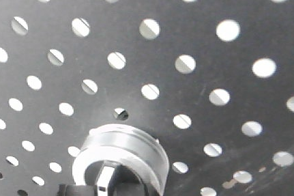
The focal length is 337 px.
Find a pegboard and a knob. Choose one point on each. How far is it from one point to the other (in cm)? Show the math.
Pegboard: pixel (214, 68), depth ~ 12.2 cm
Knob: pixel (119, 150), depth ~ 12.7 cm
Difference across the image ~ 4.5 cm
Depth difference = 12.7 - 12.2 = 0.5 cm
Total distance = sqrt(difference across the image**2 + depth difference**2) = sqrt(4.5**2 + 0.5**2) = 4.5 cm
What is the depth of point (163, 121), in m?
0.144
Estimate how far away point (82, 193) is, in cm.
10.2
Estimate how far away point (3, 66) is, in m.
0.148
